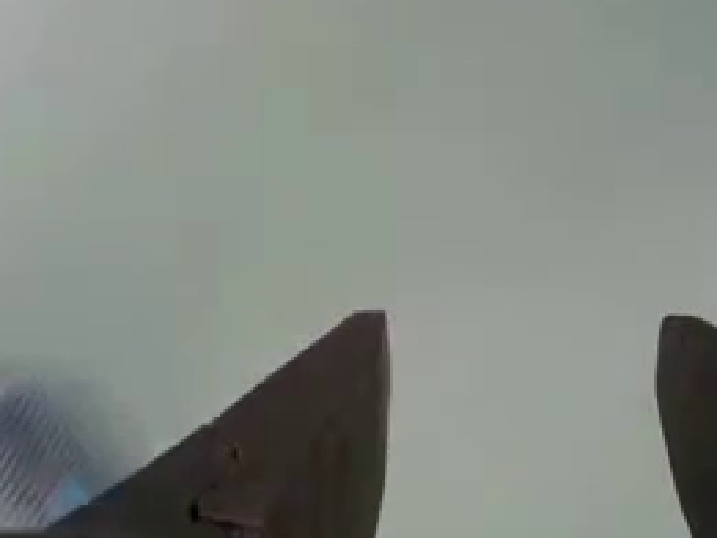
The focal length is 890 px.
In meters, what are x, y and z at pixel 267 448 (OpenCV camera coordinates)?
(-0.007, 0.014, 0.071)

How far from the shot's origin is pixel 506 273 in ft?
0.783

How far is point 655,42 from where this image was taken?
0.707 ft

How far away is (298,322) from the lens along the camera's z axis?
248 millimetres

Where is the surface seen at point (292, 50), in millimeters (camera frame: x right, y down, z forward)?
(-16, -55, 224)

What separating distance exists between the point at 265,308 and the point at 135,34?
7.9 cm

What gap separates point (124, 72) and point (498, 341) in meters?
0.121

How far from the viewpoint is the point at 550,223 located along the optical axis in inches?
9.18

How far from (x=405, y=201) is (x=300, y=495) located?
0.173m

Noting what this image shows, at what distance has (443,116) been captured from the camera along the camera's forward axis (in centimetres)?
22.7

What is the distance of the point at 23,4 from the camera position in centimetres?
22.6

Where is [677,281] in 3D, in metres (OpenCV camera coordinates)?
(0.087, 0.003, 0.235)

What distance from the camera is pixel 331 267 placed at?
0.242m

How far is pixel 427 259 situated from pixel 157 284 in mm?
73

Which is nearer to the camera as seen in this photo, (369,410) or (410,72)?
(369,410)

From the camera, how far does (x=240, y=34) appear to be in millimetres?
224

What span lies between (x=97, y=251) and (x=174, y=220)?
2.3 cm

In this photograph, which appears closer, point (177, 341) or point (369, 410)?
point (369, 410)

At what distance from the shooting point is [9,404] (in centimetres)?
26.0

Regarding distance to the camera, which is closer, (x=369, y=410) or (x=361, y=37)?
(x=369, y=410)

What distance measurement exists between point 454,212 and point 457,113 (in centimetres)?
2.6
